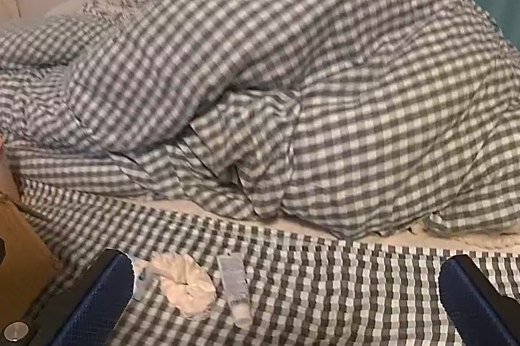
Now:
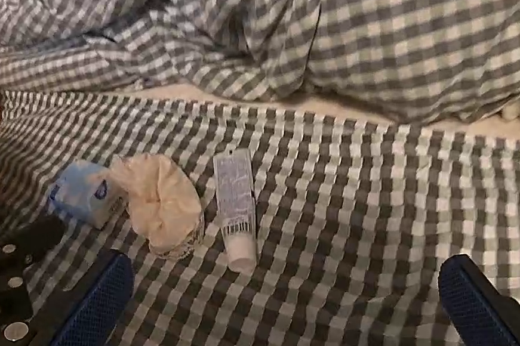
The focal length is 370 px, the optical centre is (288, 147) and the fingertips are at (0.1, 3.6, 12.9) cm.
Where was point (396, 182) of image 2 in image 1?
[336, 275]
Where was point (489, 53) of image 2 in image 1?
[397, 196]
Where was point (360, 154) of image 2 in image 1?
[313, 258]
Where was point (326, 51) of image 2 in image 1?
[294, 194]
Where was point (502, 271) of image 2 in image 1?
[402, 324]
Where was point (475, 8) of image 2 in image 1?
[388, 170]
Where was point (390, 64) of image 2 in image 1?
[334, 204]
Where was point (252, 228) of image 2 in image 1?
[248, 302]
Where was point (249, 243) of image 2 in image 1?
[247, 310]
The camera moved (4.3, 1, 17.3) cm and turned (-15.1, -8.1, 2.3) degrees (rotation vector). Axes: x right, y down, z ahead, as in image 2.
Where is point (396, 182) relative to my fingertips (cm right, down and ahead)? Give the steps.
Match in image 1: (336, 275)
Lens distortion: too large to triangulate
Depth ~ 26.5 cm
Right of the camera ~ 7.9 cm
Down from the camera ~ 2.5 cm
From the fingertips = (right, down, depth) - fingertips = (7.9, 2.5, 26.5) - (0.1, 3.6, 12.9) = (7.8, -1.1, 13.6) cm
Between the fingers? no
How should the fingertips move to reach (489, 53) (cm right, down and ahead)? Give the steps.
Match in image 1: (397, 196)
Lens distortion: too large to triangulate
Depth ~ 24.3 cm
Right of the camera ~ 15.2 cm
Down from the camera ~ -7.1 cm
From the fingertips = (right, down, depth) - fingertips = (15.2, -7.1, 24.3) - (0.1, 3.6, 12.9) = (15.1, -10.7, 11.4) cm
Between the fingers? no
